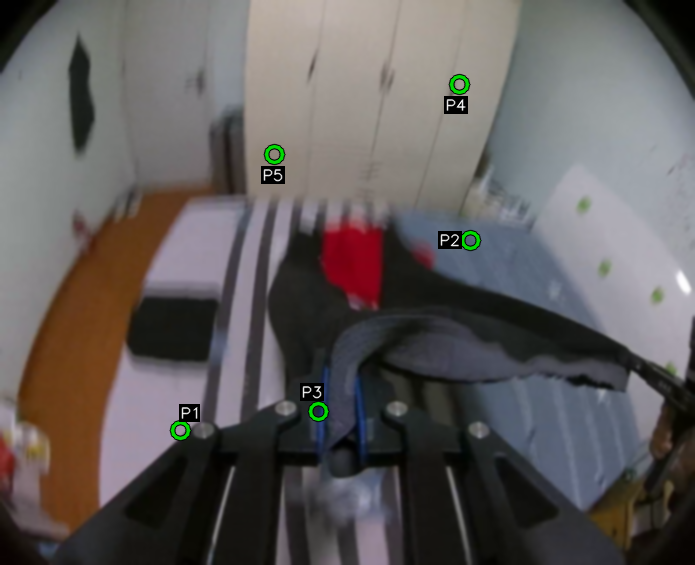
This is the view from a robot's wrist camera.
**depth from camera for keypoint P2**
100.6 cm

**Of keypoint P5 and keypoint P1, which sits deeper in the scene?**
keypoint P5

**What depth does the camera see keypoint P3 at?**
8.1 cm

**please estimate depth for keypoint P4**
108.6 cm

